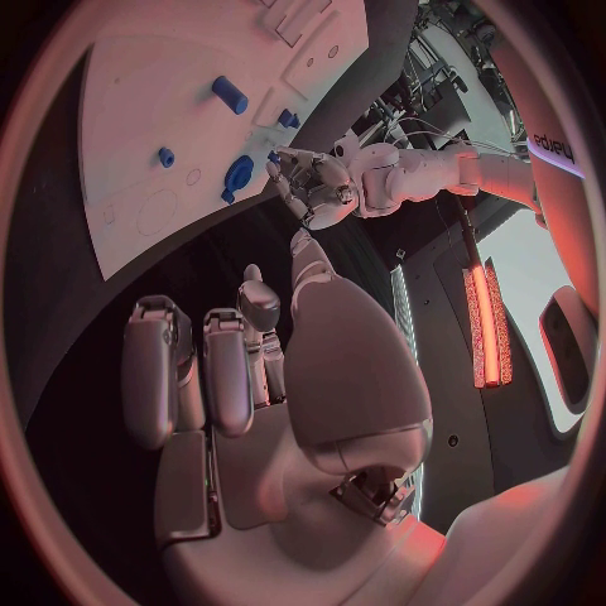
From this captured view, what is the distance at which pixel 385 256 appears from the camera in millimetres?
3070

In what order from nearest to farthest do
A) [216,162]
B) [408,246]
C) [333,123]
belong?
1. [216,162]
2. [333,123]
3. [408,246]

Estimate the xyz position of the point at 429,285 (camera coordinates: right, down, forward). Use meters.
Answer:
(2.033, -0.200, 2.164)

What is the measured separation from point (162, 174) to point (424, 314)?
8.721 ft

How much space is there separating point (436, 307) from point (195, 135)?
105.00 inches

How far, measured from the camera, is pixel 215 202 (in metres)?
0.28

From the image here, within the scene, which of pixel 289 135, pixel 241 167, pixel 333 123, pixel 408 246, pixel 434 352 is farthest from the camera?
pixel 408 246

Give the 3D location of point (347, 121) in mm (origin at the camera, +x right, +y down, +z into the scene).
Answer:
(186, -541, 485)

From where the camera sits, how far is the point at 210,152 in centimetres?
17.8

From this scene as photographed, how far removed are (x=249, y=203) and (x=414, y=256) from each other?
337.2cm

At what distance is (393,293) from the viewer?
2712 mm

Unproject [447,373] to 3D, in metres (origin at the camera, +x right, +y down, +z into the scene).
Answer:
(1.566, 0.597, 1.317)

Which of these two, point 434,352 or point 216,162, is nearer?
point 216,162

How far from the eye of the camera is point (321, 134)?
0.44m

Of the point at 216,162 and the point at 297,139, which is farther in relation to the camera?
the point at 297,139

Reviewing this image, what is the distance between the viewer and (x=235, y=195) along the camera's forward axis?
0.33 meters

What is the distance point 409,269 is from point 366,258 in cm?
108.6

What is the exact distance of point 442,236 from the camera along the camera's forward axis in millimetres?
2490

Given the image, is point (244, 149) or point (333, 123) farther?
point (333, 123)

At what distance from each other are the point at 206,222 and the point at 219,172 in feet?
0.46

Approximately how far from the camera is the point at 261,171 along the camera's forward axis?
34.6cm

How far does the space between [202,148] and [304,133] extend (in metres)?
0.31

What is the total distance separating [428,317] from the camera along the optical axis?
6.247ft
